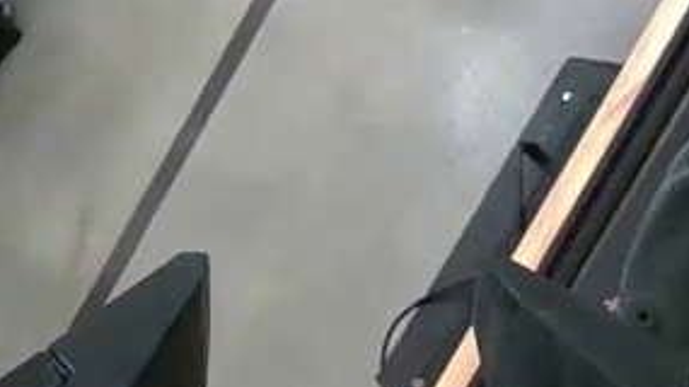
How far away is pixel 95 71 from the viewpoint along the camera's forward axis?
228.2 cm

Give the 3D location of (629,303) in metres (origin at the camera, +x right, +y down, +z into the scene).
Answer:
(0.084, 0.033, 0.243)

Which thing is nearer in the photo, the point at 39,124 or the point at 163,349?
the point at 163,349

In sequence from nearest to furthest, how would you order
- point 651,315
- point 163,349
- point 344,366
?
point 163,349 → point 651,315 → point 344,366

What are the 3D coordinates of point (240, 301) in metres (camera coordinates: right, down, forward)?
(-0.236, 0.239, 1.748)

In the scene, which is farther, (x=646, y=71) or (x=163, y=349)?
(x=646, y=71)

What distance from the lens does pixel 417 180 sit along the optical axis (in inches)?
62.45

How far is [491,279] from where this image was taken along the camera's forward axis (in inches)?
3.99

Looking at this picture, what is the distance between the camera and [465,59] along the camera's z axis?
1.60 meters

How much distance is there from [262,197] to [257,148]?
123 mm

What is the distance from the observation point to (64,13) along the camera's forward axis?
2.46 meters

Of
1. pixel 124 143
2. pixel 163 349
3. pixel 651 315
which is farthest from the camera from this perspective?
pixel 124 143

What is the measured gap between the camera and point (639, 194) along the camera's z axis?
493mm

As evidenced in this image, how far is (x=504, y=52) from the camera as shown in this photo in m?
1.56

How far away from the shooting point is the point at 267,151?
1828 mm

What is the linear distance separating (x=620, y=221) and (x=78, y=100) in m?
2.06

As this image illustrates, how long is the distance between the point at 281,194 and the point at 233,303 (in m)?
0.27

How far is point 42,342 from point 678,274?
6.909ft

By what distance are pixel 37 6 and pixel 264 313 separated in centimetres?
150.9

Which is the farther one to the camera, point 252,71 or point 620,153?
point 252,71

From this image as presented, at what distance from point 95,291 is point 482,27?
3.881ft

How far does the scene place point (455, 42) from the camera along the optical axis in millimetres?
1622

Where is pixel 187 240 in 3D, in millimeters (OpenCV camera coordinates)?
(-386, 114, 1890)
